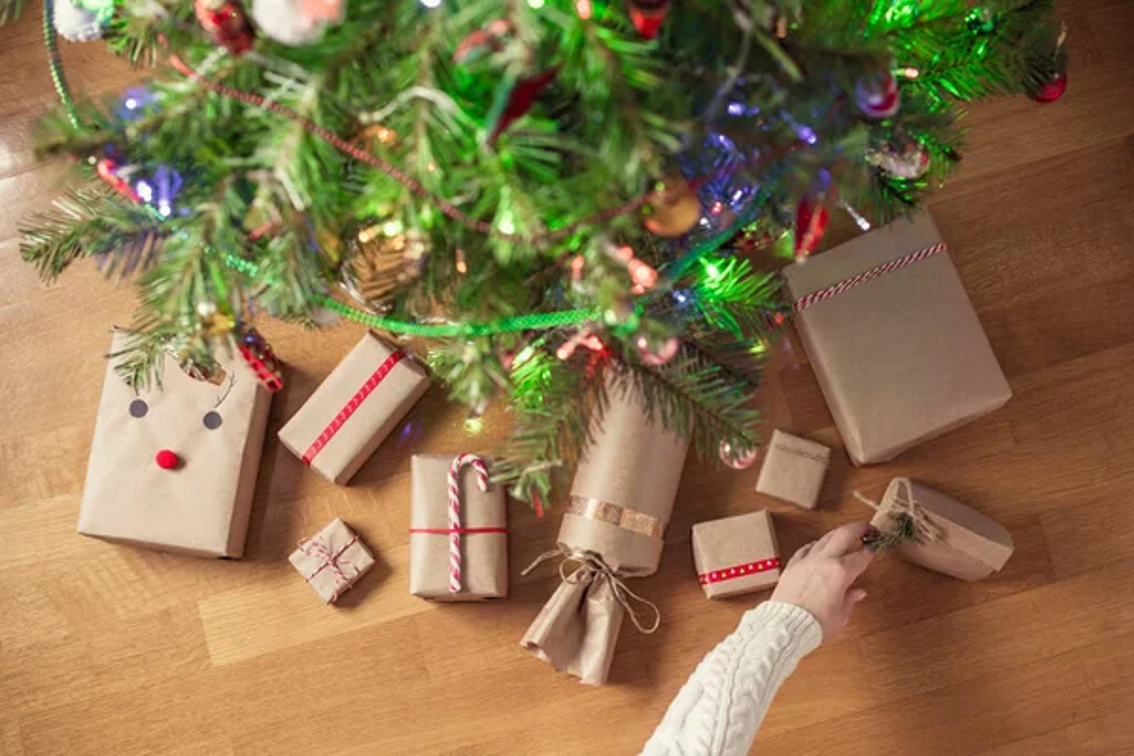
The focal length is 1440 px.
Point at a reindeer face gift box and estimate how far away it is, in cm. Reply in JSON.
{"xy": [176, 460], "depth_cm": 168.8}
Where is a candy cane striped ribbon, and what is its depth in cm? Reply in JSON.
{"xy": [866, 276], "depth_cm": 166.5}
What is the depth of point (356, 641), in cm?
175.5
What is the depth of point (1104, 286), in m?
1.78
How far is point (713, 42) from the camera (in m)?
1.15
